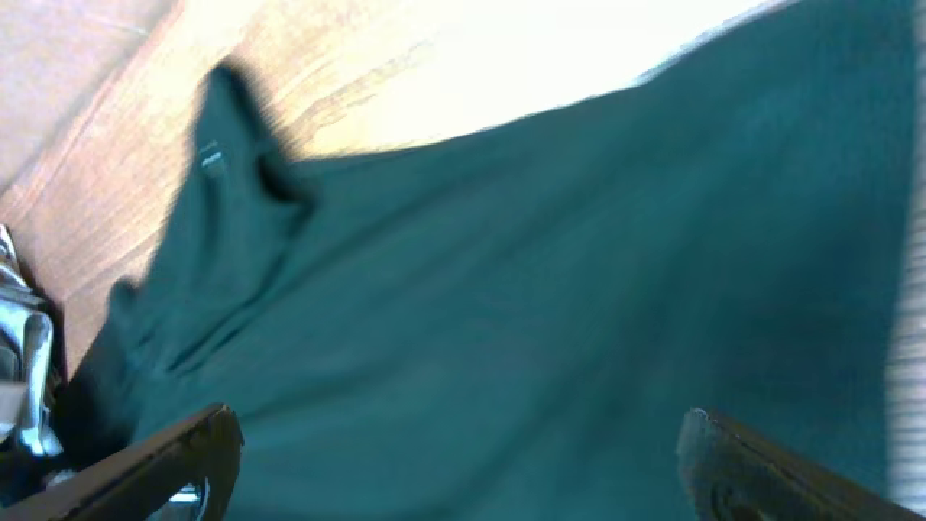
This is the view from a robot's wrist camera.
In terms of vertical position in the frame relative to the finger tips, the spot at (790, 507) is further down.
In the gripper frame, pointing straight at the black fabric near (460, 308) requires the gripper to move down.
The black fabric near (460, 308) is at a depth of 28.1 cm.
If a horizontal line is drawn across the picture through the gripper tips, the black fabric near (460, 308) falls above it.
